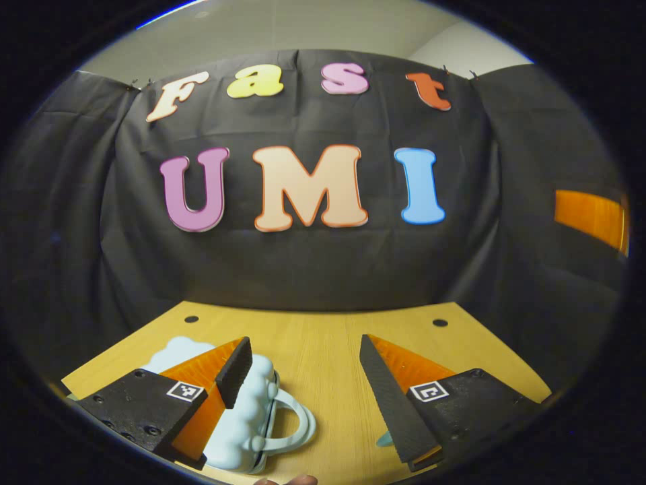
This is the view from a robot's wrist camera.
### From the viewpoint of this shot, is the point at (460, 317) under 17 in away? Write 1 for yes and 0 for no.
0

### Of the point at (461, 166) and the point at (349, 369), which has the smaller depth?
The point at (349, 369).

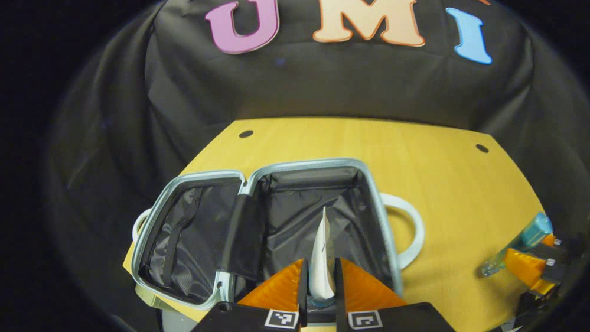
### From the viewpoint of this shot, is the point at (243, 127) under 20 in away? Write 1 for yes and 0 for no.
0

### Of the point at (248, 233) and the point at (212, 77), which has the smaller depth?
The point at (248, 233).

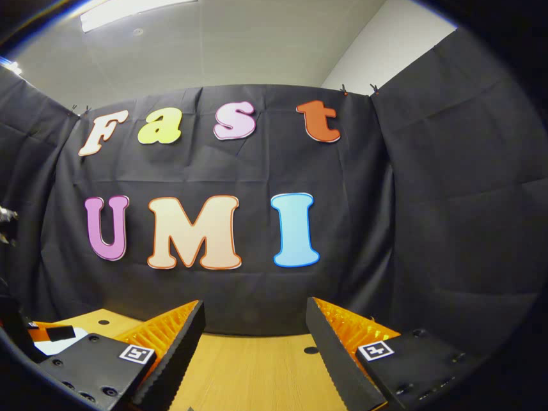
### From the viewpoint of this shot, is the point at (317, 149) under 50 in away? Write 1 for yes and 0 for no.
1

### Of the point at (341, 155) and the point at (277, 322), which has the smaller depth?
The point at (277, 322).

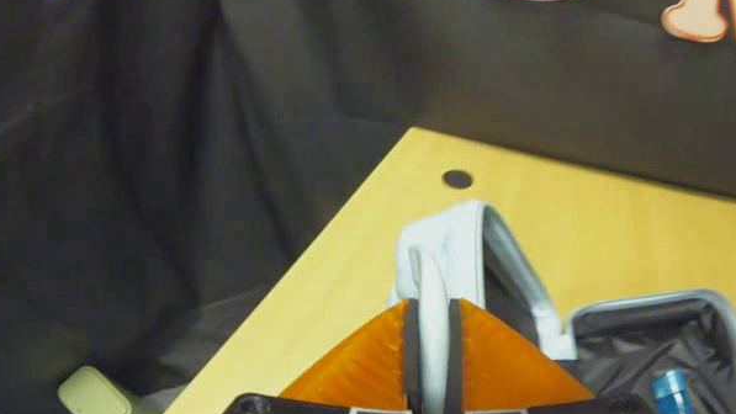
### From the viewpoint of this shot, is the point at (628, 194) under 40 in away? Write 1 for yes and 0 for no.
1

